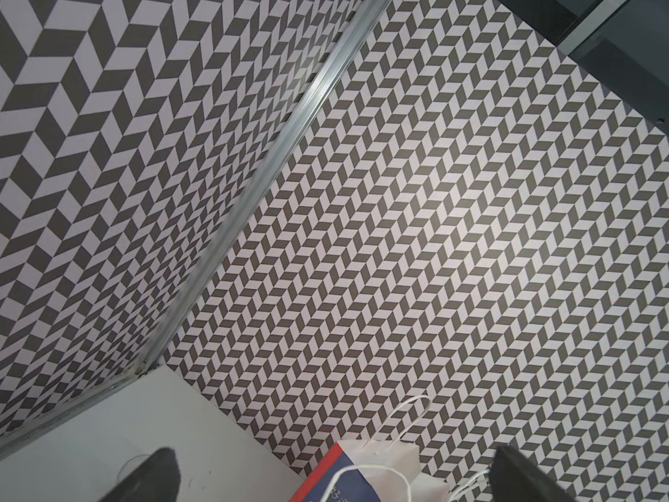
Where along the depth axis is the spot at (633, 459), counting from the camera in inches? Leave out the unit.
23.9

Which one is more distant from the lens: the spot at (40, 122) or the spot at (613, 174)?
spot at (613, 174)

Work out how far the spot at (129, 87) is from the camera's viewpoint. Answer in inches. Leave out the unit.
10.8

Would you say the spot at (552, 256) or the spot at (178, 121) is farther from the camera?
spot at (552, 256)

Could you estimate how far the spot at (100, 337) is from the camera in inches? Leave out the unit.
18.1

